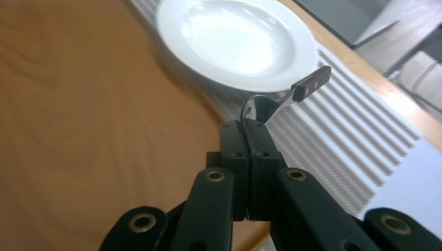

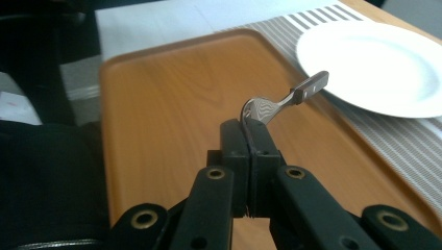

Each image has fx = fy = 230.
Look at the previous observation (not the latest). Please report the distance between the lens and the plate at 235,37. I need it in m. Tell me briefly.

Roughly 0.312 meters.

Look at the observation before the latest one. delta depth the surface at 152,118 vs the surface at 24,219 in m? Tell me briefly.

My estimate is 0.065 meters.

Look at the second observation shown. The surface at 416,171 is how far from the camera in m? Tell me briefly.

Its depth is about 0.233 meters.

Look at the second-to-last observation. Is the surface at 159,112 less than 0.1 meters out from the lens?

nope

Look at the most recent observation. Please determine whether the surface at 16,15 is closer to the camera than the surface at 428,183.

nope

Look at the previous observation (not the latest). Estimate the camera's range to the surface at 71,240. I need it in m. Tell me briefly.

Maybe 0.160 meters.

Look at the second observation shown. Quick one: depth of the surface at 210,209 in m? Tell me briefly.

Roughly 0.057 meters.

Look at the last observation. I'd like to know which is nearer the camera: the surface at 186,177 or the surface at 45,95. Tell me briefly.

The surface at 186,177, by the look of it.

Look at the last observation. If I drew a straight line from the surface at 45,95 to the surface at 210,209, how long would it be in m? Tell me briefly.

Roughly 0.515 meters in a straight line.

